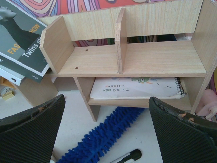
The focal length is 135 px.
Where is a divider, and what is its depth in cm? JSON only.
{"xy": [119, 40], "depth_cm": 27.2}
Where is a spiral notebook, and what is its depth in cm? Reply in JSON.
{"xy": [135, 89], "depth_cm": 43.3}
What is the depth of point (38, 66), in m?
0.343
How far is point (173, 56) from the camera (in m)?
0.345
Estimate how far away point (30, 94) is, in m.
0.526
